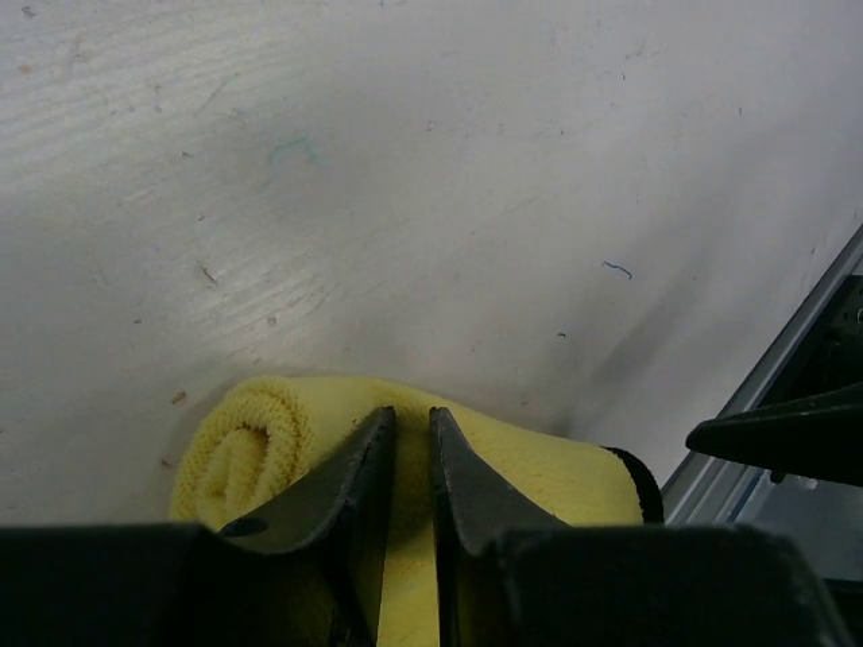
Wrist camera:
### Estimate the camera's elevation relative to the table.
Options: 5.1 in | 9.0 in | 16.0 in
5.1 in

